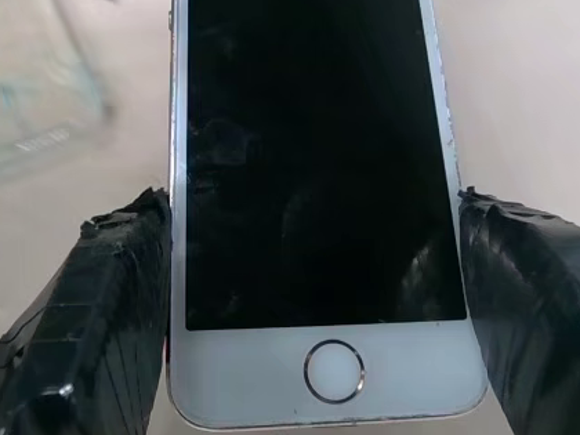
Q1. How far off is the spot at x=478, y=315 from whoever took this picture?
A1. 9.7 centimetres

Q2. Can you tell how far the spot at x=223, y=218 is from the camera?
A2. 10.0 centimetres

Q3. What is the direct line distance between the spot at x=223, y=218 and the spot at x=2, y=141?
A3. 7.3 centimetres

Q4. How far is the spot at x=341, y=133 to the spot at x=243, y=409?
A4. 5.3 centimetres

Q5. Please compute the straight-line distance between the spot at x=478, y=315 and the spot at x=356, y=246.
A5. 2.4 centimetres

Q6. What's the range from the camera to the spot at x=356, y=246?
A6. 10.1 centimetres

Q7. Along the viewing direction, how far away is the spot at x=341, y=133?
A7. 10.7 centimetres

